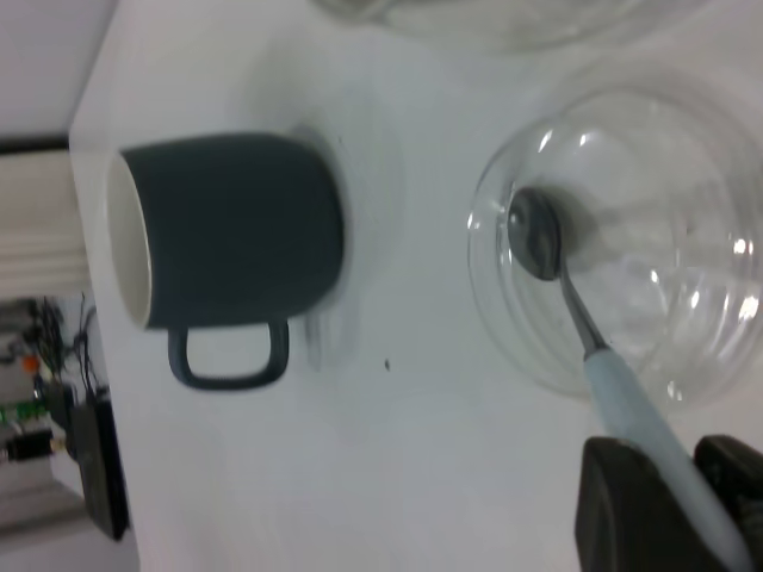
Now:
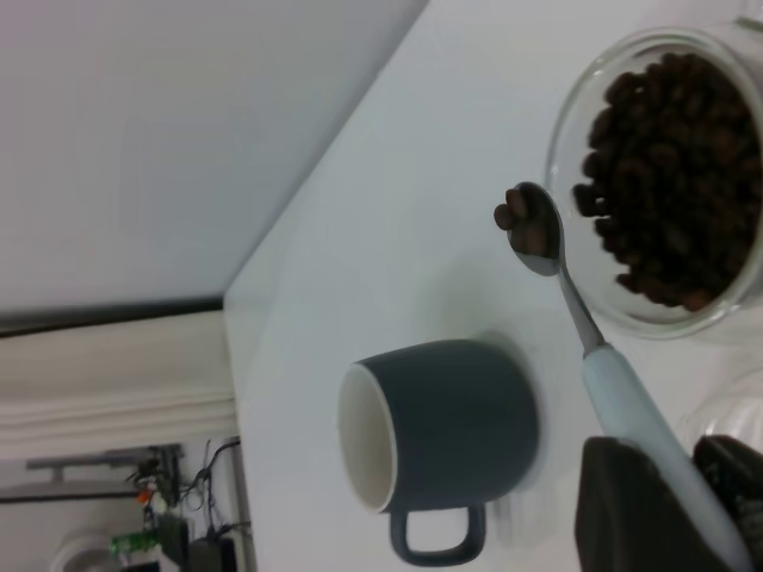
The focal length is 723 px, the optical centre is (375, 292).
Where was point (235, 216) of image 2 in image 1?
[55, 20]
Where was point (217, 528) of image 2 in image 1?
[95, 391]
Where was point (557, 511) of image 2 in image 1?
[360, 329]
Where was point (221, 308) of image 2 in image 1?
[66, 146]
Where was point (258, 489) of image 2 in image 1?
[110, 342]
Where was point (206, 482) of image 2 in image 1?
[83, 345]
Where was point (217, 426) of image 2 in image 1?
[71, 277]
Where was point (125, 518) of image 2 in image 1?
[14, 388]
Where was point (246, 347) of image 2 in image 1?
[91, 188]
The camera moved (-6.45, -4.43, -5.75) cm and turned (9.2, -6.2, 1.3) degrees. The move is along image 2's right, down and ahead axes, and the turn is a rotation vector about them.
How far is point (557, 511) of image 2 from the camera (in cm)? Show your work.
Same point in image 1: (360, 329)
Lens distortion: small
Corrected for the turn = (360, 329) rotated by (-9.2, 6.2, -1.3) degrees = (441, 447)
Disparity in x = 441 − 557 = -116 px
Pixels from centre = 441 − 375 = 66 px
Depth = (focal length × move right − pixels from centre × move ahead) ÷ disparity = (723 × (-6.45) − 66 × (-5.75)) ÷ (-116) = (-4663.35 − (-379.5)) ÷ (-116) = -4283.85 ÷ (-116) = 36.9 cm
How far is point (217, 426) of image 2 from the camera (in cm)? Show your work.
Same point in image 1: (71, 277)
Lens distortion: small
Corrected for the turn = (71, 277) rotated by (-9.2, 6.2, -1.3) degrees = (158, 398)
Disparity in x = 158 − 217 = -59 px
Pixels from centre = 158 − 375 = -217 px
Depth = (focal length × move right − pixels from centre × move ahead) ÷ disparity = (723 × (-6.45) − (-217) × (-5.75)) ÷ (-59) = (-4663.35 − 1247.75) ÷ (-59) = -5911.1 ÷ (-59) = 100.2 cm
